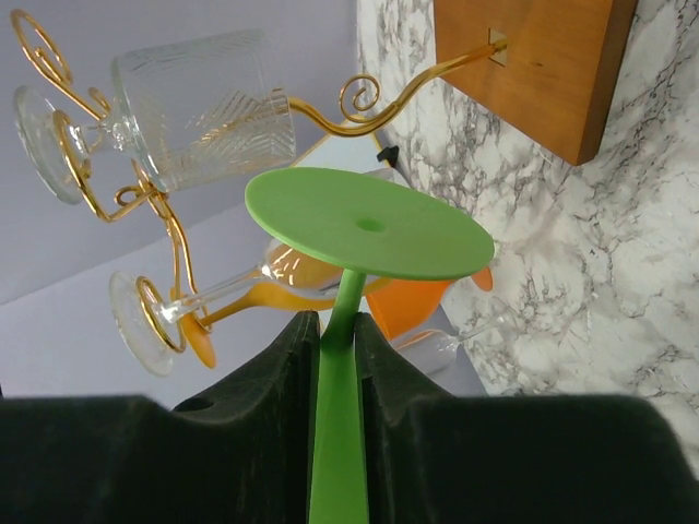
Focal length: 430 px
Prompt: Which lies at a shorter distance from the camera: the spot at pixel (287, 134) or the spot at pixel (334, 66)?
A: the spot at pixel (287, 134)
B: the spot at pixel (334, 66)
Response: A

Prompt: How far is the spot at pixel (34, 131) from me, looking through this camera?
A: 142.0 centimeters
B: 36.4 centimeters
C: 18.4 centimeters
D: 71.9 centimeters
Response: C

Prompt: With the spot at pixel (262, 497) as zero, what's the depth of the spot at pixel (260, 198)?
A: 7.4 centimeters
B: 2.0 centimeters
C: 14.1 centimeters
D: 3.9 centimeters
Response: A

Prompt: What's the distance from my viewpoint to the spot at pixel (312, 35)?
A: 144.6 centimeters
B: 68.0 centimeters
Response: B

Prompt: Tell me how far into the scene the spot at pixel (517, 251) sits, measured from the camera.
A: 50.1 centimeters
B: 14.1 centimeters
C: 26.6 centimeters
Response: A

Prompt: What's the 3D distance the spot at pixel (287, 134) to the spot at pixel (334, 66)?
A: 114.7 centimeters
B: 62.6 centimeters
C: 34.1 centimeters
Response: B

